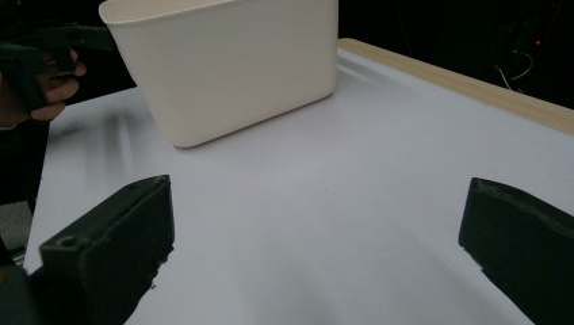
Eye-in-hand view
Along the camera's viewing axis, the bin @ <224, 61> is 30.7cm out.
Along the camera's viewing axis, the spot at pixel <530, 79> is 128.6cm out.
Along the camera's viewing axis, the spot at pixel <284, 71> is 35.0cm out.
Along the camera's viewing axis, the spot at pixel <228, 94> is 33.0cm out.
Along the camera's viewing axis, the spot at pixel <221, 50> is 29.9cm out.
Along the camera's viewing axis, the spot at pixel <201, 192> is 29.4cm out.
